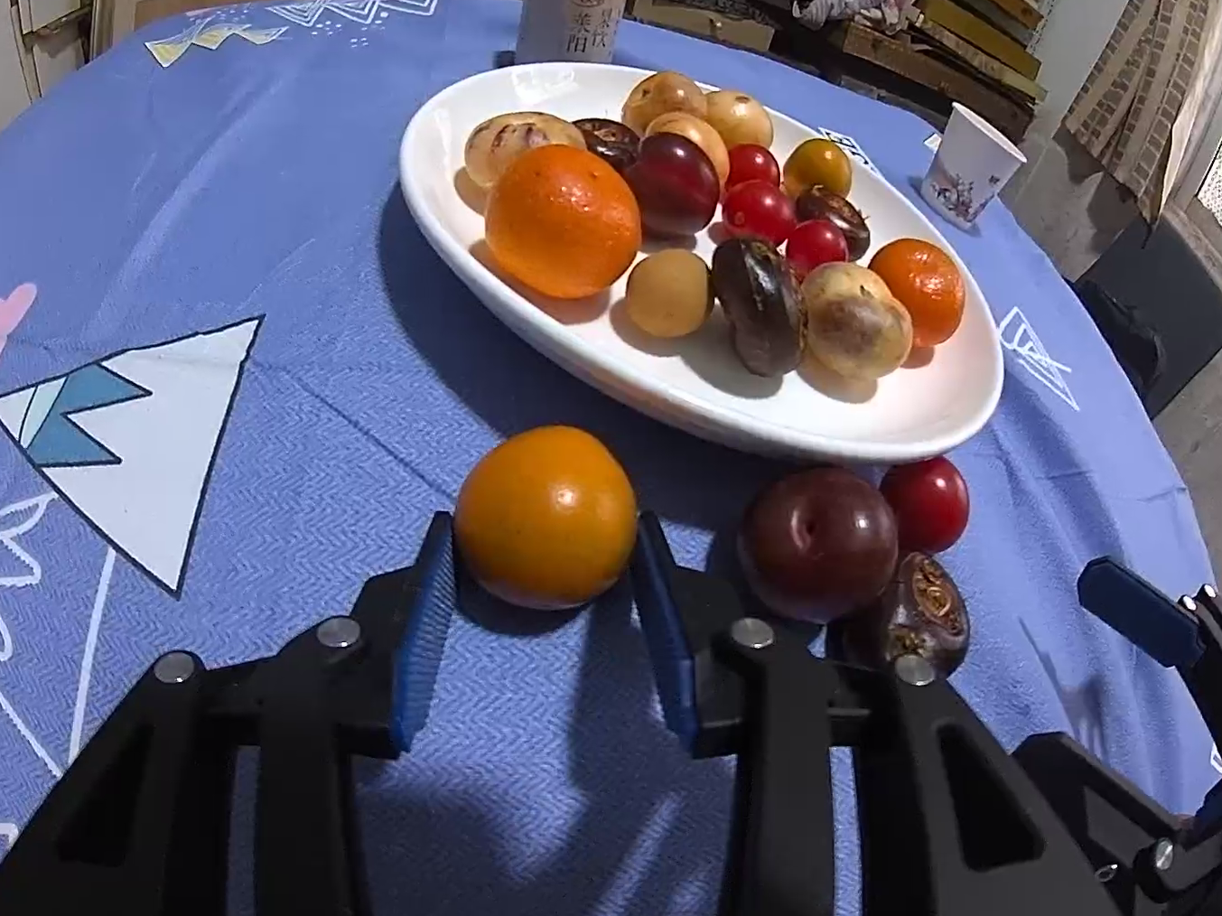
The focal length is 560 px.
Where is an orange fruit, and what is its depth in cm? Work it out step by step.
Location: (548, 504)
Edges: (470, 570), (623, 472)
Size in the image = √((623 − 470)² + (570 − 472)²) = 182 px
True size ≈ 3.6 cm
Distance from the camera = focal length × true size ÷ size in the image = 560 × 3.6 ÷ 182 = 11.1 cm
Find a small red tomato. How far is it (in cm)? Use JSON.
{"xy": [924, 496], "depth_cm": 13.1}
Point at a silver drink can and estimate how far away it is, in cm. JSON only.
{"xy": [573, 2], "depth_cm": 27.6}
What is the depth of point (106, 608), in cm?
9.7
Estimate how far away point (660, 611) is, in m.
0.088
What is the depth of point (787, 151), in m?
0.275
